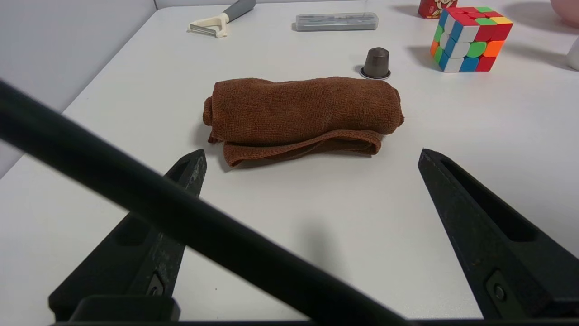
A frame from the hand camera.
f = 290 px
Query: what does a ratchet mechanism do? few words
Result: Allows motion in one direction only
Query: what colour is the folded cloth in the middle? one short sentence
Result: The folded cloth is brown.
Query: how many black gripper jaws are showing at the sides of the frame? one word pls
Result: Two
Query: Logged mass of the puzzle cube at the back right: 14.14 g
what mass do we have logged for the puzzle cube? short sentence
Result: The puzzle cube's logged mass is 14.14 g.
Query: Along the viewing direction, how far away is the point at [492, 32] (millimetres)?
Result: From where the picture was taken, the point at [492, 32] is about 313mm away.
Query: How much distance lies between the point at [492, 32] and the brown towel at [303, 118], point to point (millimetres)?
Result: The distance separating the point at [492, 32] and the brown towel at [303, 118] is roughly 248mm.
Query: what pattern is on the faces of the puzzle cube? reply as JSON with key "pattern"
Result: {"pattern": "grid of multicoloured squares"}
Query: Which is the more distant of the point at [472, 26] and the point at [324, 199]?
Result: Between the point at [472, 26] and the point at [324, 199], the object deeper in the scene is the point at [472, 26].
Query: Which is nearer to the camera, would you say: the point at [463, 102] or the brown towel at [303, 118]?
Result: In the depth comparison of the point at [463, 102] and the brown towel at [303, 118], the closer one is the brown towel at [303, 118].
